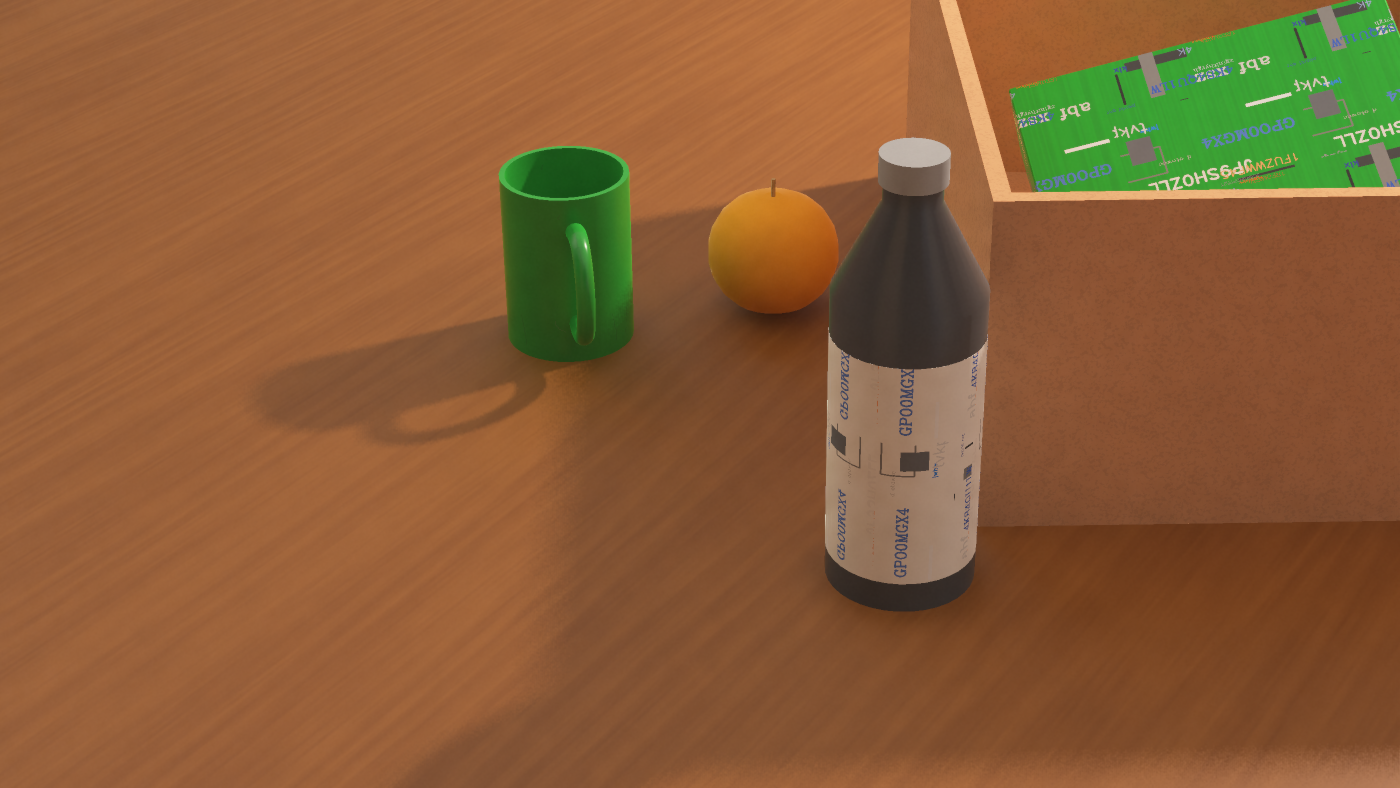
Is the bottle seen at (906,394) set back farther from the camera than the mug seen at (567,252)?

No.

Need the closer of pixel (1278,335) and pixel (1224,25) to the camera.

Pixel (1278,335).

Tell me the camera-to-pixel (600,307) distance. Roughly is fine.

~123 cm.

